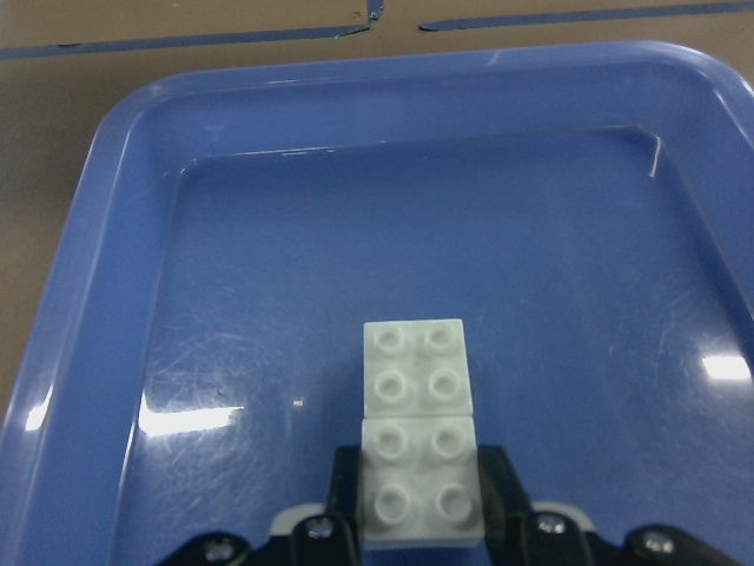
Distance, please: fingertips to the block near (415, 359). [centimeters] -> 4 cm.
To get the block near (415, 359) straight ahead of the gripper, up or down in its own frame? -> Up.
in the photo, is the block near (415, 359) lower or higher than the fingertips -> Higher.
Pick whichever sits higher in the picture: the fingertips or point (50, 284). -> Point (50, 284).
